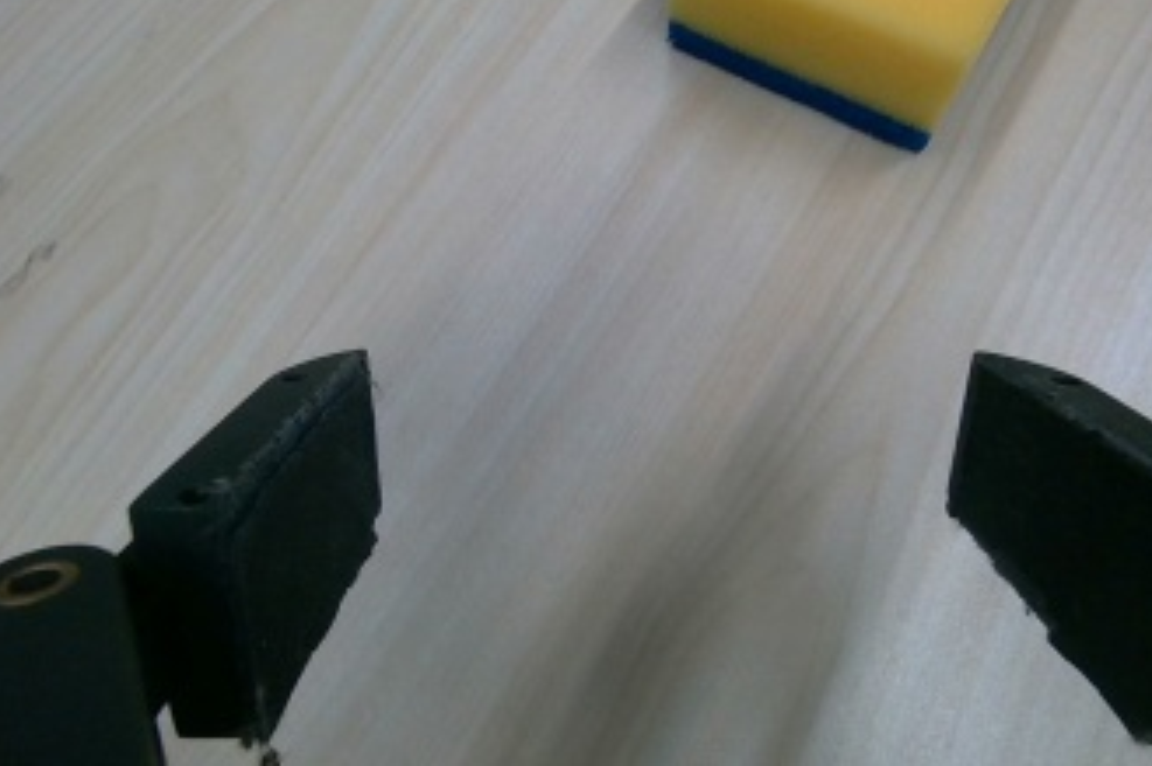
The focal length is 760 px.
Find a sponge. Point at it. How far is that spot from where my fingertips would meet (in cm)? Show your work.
Where the fingertips would meet: pixel (663, 397), depth ≈ 11.4 cm
Sponge: pixel (842, 12), depth ≈ 15.3 cm
Forward = object depth - fingertip depth = 15.3 - 11.4 = 3.9 cm
Right of the fingertips ≈ 4.0 cm
Down from the fingertips ≈ -7.5 cm
Total distance = sqrt(forward^2 + right^2 + down^2) = sqrt(3.9^2 + 4.0^2 + (-7.5)^2) = 9.4 cm
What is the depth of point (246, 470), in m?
0.070
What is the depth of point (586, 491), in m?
0.161
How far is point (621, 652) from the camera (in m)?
0.151
